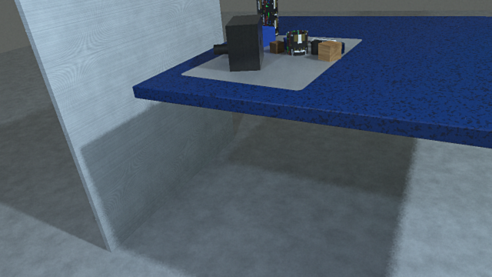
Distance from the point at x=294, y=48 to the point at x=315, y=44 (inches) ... 2
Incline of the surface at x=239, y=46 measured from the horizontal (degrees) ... 90
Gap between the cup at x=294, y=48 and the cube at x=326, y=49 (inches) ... 2
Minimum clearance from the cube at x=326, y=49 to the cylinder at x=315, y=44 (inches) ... 1
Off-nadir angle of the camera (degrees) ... 62
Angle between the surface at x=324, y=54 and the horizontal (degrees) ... 90
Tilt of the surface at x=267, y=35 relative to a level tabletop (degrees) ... 90
